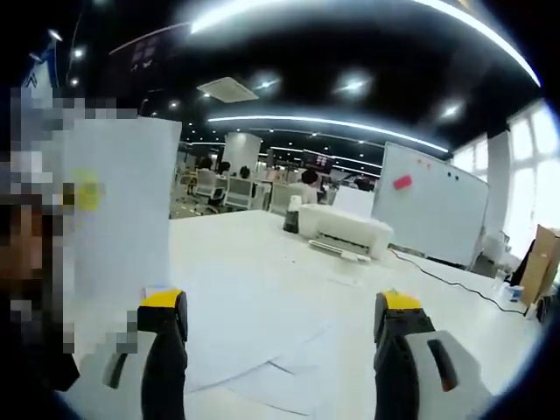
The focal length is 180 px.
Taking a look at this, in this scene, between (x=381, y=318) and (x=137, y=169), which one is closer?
(x=381, y=318)

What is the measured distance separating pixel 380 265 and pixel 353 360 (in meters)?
0.519

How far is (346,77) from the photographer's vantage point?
220.8cm

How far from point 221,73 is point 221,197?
241.2cm

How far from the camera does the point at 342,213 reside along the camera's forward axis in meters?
0.795

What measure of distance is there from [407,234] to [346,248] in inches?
19.52

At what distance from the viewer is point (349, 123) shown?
3565 millimetres

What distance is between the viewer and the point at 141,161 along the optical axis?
0.189 metres

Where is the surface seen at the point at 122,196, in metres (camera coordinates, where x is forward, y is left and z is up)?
(0.178, 0.210, 0.022)

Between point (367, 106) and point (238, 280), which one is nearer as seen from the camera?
point (238, 280)

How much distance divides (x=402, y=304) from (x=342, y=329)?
265 mm

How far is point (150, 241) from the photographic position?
0.727 ft

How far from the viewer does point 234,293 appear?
1.120 ft

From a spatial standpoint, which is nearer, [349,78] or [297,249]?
[297,249]

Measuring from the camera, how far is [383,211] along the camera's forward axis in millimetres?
944

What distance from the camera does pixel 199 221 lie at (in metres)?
0.736

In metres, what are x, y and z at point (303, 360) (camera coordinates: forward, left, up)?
(0.203, -0.033, -0.216)

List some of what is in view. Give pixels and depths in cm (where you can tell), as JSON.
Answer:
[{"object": "cable", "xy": [437, 276]}, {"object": "whiteboard", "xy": [429, 214], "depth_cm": 82.7}, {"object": "white printer", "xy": [343, 232], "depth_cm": 75.4}, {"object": "dark bottle", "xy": [290, 219], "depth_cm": 87.5}, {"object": "white table", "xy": [262, 254], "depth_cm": 57.2}]
